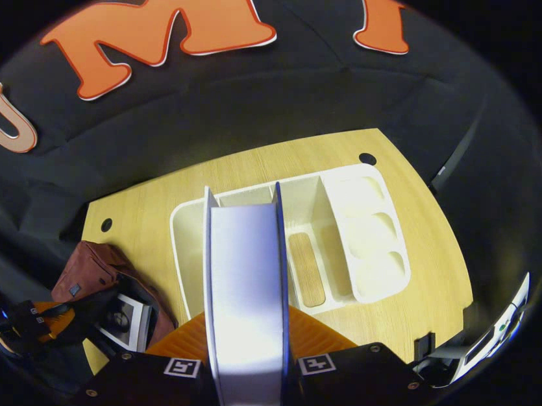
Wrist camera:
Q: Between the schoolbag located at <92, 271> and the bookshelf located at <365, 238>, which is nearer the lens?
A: The bookshelf
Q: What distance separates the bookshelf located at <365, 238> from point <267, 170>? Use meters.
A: 0.354 m
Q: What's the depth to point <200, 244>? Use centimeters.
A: 39.2 cm
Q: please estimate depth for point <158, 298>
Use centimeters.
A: 36.9 cm
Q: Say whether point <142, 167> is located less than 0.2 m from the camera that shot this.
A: No
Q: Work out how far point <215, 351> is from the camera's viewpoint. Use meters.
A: 0.074 m
